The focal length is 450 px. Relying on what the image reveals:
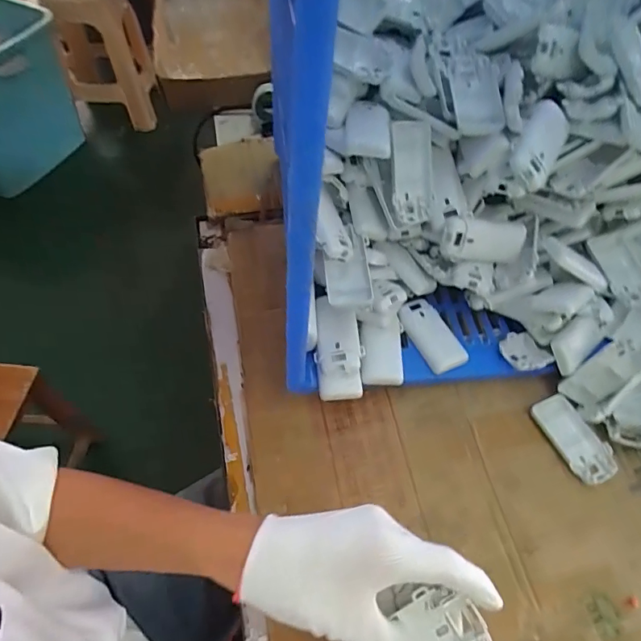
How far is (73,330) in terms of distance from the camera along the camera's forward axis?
203.5cm

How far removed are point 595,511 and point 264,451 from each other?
33.6 centimetres

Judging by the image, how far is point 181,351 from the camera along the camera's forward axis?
7.061 ft

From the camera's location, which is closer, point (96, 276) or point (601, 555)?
point (601, 555)

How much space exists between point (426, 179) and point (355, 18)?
0.189 metres

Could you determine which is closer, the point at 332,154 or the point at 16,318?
the point at 332,154

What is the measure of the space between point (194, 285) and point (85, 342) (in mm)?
573

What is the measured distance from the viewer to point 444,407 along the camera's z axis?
49.4cm

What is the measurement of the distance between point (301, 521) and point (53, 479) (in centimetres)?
20.4

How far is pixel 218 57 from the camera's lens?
1006 mm

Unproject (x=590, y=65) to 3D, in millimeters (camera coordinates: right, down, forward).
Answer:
(265, -248, 452)

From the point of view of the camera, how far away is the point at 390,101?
0.465m

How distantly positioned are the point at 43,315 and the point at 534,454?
2.063m

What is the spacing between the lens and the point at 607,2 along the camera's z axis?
47.9 cm

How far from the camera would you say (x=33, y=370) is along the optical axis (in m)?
0.861

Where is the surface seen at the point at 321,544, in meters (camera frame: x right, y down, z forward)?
(0.001, 0.133, 0.261)

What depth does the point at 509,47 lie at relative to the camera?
0.479 m

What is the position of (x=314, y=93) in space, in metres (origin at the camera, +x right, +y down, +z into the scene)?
(-0.003, -0.112, 0.233)

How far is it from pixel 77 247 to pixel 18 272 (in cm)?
28.1

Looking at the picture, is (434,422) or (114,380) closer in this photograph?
(434,422)

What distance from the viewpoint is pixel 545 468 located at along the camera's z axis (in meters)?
0.453

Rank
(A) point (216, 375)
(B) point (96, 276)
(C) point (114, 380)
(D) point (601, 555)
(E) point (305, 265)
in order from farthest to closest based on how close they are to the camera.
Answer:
(C) point (114, 380) → (B) point (96, 276) → (A) point (216, 375) → (D) point (601, 555) → (E) point (305, 265)

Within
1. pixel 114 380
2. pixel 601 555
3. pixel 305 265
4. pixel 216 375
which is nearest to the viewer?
pixel 305 265
